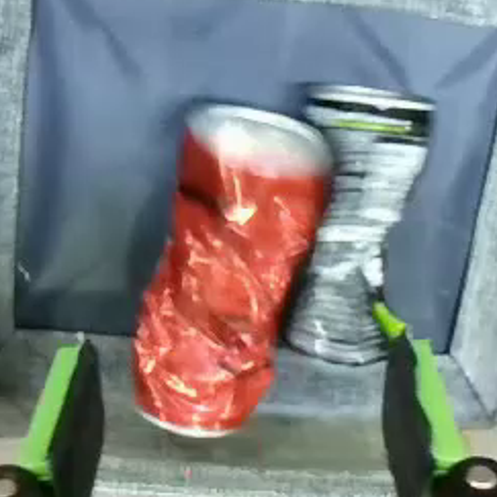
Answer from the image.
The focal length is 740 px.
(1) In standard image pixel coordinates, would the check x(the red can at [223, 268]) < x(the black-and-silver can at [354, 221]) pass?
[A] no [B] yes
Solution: B
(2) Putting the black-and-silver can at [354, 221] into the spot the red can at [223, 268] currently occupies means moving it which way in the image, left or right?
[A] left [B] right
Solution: A
